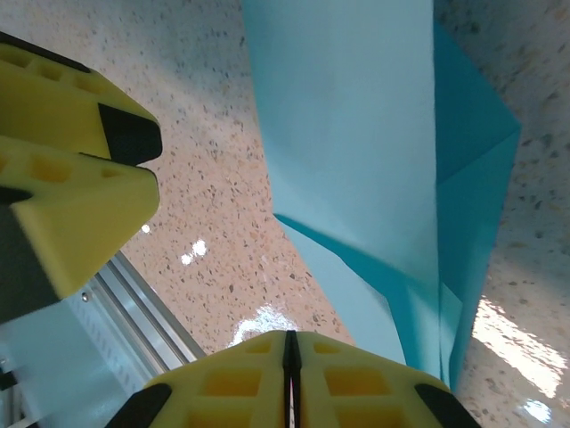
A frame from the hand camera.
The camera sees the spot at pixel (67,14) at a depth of 262 mm.
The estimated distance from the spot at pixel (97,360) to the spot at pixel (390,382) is 389 mm.
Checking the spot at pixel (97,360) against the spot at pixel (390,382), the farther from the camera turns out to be the spot at pixel (97,360).
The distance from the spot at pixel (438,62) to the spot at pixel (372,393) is 103 mm.
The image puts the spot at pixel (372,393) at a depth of 67 mm.
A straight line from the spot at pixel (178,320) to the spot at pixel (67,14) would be 245 mm long.
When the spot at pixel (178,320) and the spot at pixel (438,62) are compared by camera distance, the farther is the spot at pixel (178,320).
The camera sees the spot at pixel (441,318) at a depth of 117 mm.
